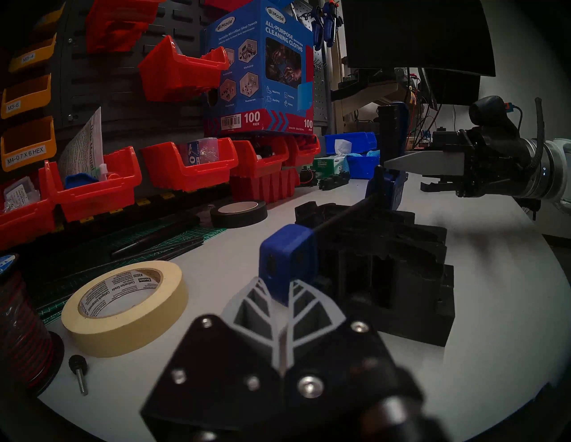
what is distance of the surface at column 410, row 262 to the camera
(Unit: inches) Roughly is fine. Roughly 5 inches from the viewpoint.
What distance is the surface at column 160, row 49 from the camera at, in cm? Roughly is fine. 28 centimeters, roughly.
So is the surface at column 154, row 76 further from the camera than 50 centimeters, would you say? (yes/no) no
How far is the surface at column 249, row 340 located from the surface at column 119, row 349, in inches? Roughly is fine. Roughly 5 inches in a straight line.
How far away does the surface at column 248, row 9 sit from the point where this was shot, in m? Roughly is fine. It's about 0.32 meters away.
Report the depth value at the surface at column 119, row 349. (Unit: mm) Roughly 134 millimeters.
